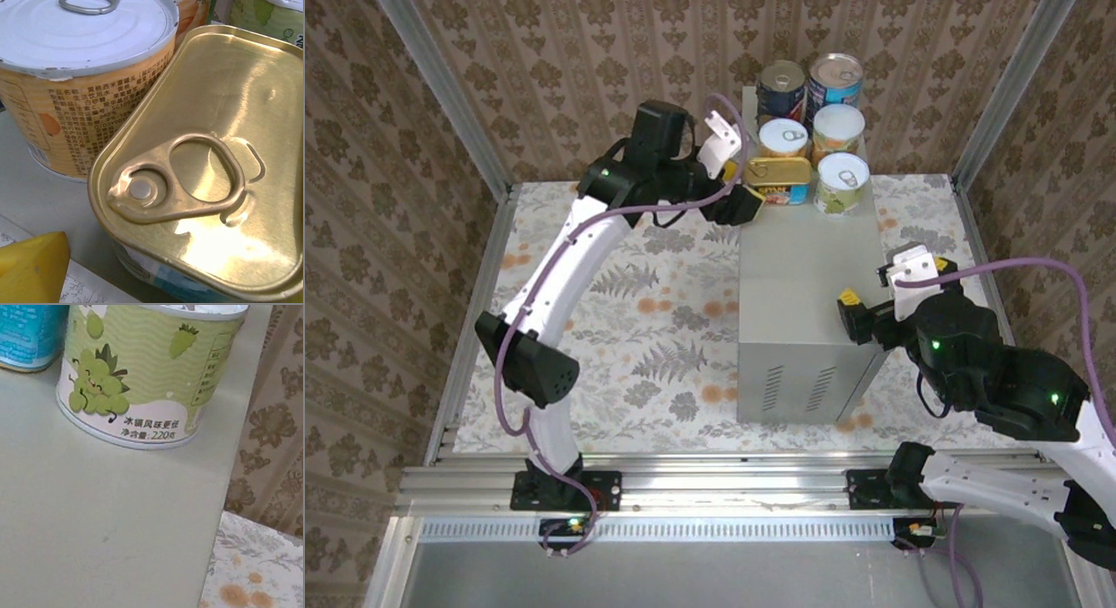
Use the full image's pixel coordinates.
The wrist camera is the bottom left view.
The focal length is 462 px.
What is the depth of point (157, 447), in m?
0.210
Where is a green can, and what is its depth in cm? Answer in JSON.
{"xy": [148, 350], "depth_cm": 17.7}
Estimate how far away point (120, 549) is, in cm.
16.2
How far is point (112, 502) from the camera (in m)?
0.179
